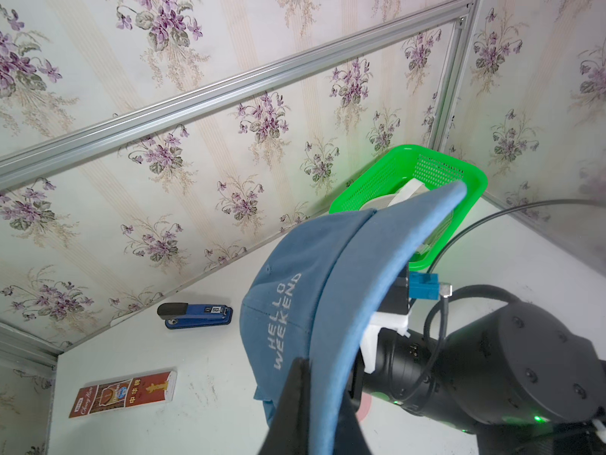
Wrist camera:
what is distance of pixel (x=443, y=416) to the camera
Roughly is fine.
approx. 192 millimeters
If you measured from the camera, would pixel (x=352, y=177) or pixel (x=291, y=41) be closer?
pixel (x=291, y=41)
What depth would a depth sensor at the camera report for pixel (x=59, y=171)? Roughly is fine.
approx. 457 millimeters
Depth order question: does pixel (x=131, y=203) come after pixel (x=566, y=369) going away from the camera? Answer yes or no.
yes
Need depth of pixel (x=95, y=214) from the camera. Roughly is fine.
approx. 520 millimeters
